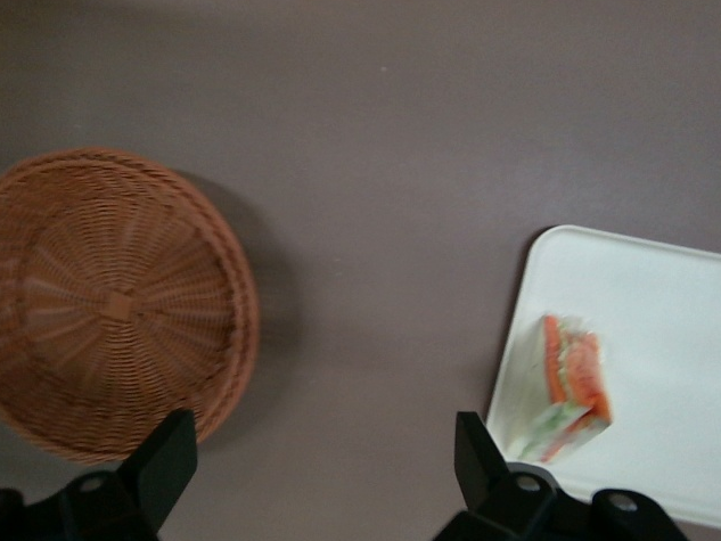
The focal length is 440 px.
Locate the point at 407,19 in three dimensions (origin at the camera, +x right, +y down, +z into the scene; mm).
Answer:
(43, -229, 404)

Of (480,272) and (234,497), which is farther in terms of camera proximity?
(234,497)

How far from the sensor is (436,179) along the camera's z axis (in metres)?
0.42

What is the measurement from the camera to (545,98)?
1.328ft

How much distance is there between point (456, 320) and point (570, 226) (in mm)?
139

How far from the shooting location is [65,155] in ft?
1.23

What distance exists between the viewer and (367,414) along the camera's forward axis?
450 millimetres

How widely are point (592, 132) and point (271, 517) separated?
50.4cm

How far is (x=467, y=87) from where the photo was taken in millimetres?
407

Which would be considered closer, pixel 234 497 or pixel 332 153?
pixel 332 153

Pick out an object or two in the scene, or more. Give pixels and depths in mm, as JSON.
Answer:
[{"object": "basket", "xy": [115, 304], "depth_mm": 435}]

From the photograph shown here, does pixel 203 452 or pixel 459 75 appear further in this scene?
pixel 203 452

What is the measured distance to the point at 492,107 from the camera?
0.41 m

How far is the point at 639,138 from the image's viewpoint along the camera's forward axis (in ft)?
1.32

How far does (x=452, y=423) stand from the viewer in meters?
0.45

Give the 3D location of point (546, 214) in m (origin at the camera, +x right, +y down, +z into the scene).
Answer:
(0.176, -0.053, 0.417)

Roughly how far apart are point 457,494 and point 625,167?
36.3 centimetres

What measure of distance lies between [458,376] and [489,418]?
0.05 metres
